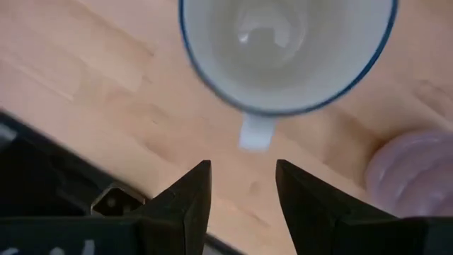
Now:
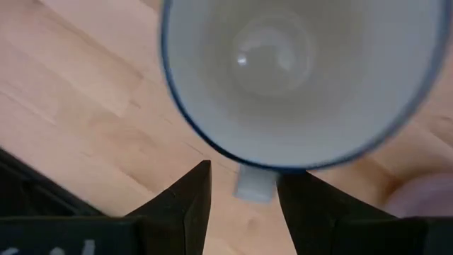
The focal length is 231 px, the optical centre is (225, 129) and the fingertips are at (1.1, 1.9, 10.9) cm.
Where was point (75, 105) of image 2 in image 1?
[92, 83]
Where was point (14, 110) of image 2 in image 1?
[37, 90]
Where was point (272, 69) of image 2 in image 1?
[270, 46]
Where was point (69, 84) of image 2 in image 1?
[86, 64]
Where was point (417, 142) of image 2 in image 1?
[401, 104]
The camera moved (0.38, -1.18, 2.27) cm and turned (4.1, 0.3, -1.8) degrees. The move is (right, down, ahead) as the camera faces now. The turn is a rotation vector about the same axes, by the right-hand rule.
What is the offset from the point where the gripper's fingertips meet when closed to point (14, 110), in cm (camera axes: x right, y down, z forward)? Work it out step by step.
Match in image 1: (37, 90)
Lens distortion: small
Corrected for the turn = (37, 90) rotated by (-4.1, -0.3, 1.8) degrees = (38, 101)
Disparity in x = 38 − 14 = 24 px
Pixels from centre = 38 − 225 = -187 px
Depth = (focal length × move right − pixels from centre × move ahead) ÷ disparity = (231 × 0.38 − (-187) × 2.27) ÷ 24 = (87.78 − (-424.49)) ÷ 24 = 512.27 ÷ 24 = 21.3 cm
Right of the camera ≈ -19.7 cm
Down from the camera ≈ -1.7 cm
Offset = (right, down, depth) − fingertips = (-19.7, -1.7, 21.3) − (1.1, 1.9, 10.9) = (-20.8, -3.6, 10.4) cm
If I closed now, would that point be between the fingertips? no
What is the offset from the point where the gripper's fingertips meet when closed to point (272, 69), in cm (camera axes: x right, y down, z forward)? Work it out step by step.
Match in image 1: (270, 46)
Lens distortion: small
Corrected for the turn = (270, 46) rotated by (-4.1, -0.3, 1.8) degrees = (270, 66)
Disparity in y = 66 − 69 = -3 px, too small to triangulate
Depth ≈ 16.6 cm
Right of the camera = (x − centre x) × depth ÷ focal length = (272 − 225) × 16.6 ÷ 231 = 3.4 cm
Down from the camera = (y − centre y) × depth ÷ focal length = (69 − 129) × 16.6 ÷ 231 = -4.3 cm
Offset = (right, down, depth) − fingertips = (3.4, -4.3, 16.6) − (1.1, 1.9, 10.9) = (2.3, -6.2, 5.7) cm
If I closed now, would that point be between the fingertips? no
